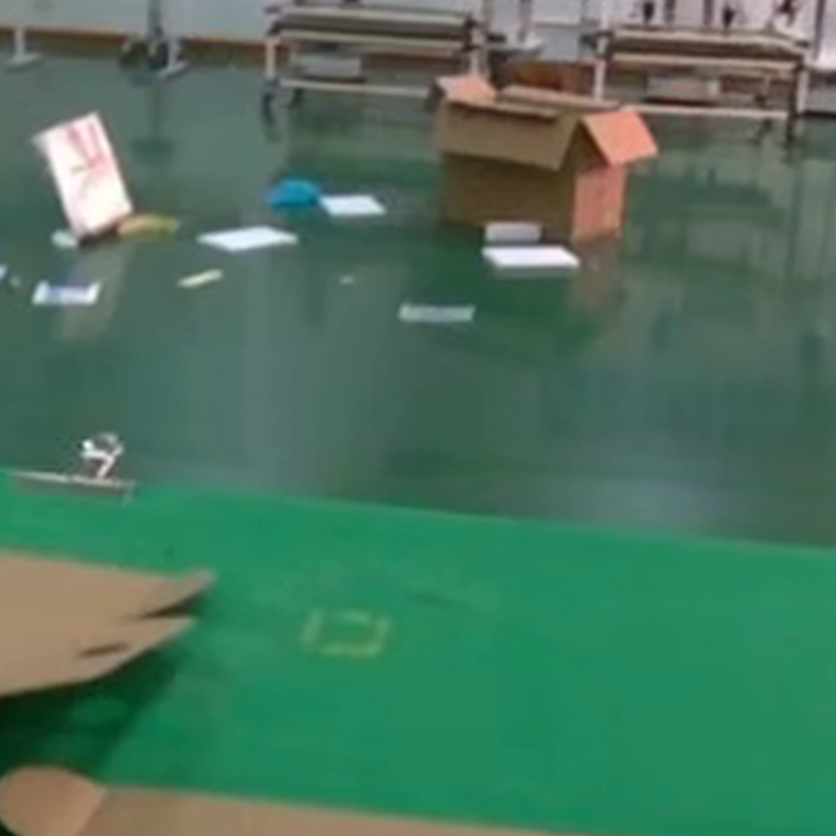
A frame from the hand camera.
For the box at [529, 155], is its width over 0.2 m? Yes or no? Yes.
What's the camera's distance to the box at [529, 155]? 417.8 cm, roughly.
